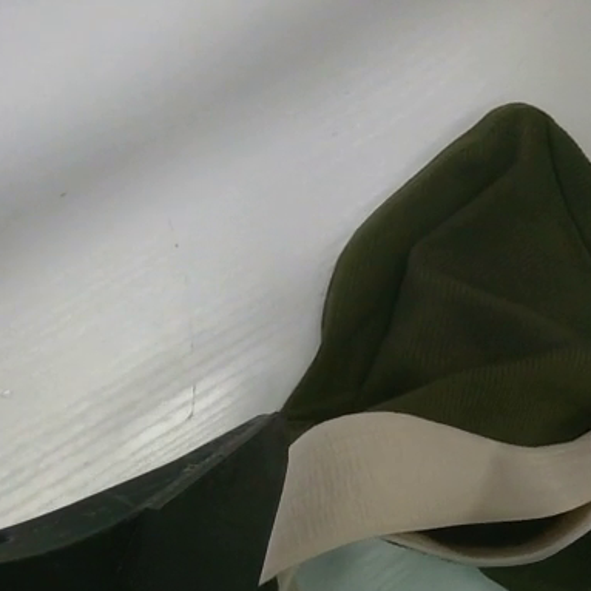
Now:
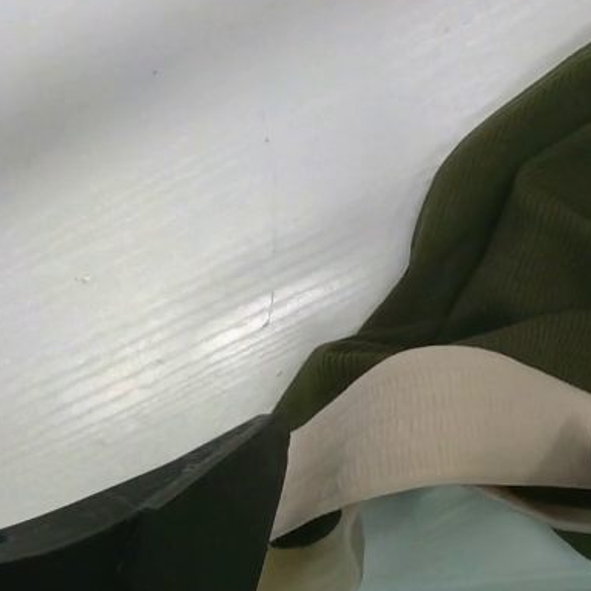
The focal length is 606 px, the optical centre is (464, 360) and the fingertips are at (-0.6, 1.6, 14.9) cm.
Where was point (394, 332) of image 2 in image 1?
[314, 407]
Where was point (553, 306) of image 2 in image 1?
[455, 367]
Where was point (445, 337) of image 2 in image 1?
[361, 405]
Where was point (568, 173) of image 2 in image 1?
[454, 249]
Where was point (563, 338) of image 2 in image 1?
[468, 394]
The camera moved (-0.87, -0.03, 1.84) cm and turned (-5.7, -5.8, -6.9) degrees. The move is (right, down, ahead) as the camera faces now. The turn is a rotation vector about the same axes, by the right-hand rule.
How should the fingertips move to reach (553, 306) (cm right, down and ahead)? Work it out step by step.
Same point in image 1: (455, 367)
Lens distortion: small
Corrected for the turn = (455, 367) rotated by (5.7, 5.8, 6.9) degrees = (519, 309)
Shift in x = 519 - 553 = -34 px
Pixels from centre = 519 - 464 = 55 px
Depth = (focal length · move right - pixels from centre · move ahead) / shift = (606 · (-0.87) - 55 · 1.84) / (-34) = (-527.22 - 101.2) / (-34) = -628.42 / (-34) = 18.5 cm
Right of the camera = (x - centre x) · depth / focal length = (553 - 464) · 18.5 / 606 = 2.7 cm
Down from the camera = (y - centre y) · depth / focal length = (306 - 360) · 18.5 / 606 = -1.6 cm
From the fingertips = (right, down, depth) - fingertips = (2.7, -1.6, 18.5) - (-0.6, 1.6, 14.9) = (3.3, -3.2, 3.6) cm
Between the fingers? no
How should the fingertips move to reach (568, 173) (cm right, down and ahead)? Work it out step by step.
Same point in image 1: (454, 249)
Lens distortion: small
Corrected for the turn = (454, 249) rotated by (5.7, 5.8, 6.9) degrees = (533, 188)
Shift in x = 533 - 568 = -35 px
Pixels from centre = 533 - 464 = 69 px
Depth = (focal length · move right - pixels from centre · move ahead) / shift = (606 · (-0.87) - 69 · 1.84) / (-35) = (-527.22 - 126.96) / (-35) = -654.18 / (-35) = 18.7 cm
Right of the camera = (x - centre x) · depth / focal length = (568 - 464) · 18.7 / 606 = 3.2 cm
Down from the camera = (y - centre y) · depth / focal length = (173 - 360) · 18.7 / 606 = -5.8 cm
From the fingertips = (right, down, depth) - fingertips = (3.2, -5.8, 18.7) - (-0.6, 1.6, 14.9) = (3.8, -7.4, 3.8) cm
Between the fingers? no
